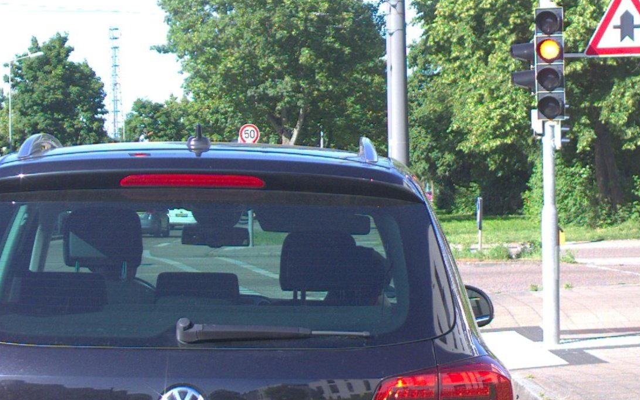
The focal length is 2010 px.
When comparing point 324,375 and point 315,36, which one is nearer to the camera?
point 324,375

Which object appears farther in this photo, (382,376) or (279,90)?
(279,90)

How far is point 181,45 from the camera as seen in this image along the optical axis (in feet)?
230

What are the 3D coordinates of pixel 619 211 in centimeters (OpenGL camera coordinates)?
(771, -29, -5180)

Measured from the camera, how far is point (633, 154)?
53.1 meters

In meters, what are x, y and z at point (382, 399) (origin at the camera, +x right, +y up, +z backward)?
(0.15, -0.46, -4.71)

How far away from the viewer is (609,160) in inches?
2318

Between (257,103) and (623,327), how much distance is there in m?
51.6

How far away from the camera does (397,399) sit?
4.69 m

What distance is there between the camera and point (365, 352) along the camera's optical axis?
4.83 meters

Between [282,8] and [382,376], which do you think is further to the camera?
[282,8]

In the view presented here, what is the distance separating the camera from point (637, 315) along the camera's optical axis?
2259 cm

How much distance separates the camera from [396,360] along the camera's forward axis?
189 inches

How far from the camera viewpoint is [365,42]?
224ft

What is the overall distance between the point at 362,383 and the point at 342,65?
6255 centimetres

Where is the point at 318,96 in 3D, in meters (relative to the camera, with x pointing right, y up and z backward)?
(-0.05, 3.44, -67.84)

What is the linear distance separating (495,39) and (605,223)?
19.4ft

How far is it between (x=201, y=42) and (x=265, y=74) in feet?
7.89

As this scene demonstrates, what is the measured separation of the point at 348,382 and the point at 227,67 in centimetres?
6325

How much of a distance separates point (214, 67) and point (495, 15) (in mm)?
17613

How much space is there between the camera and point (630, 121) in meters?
49.1
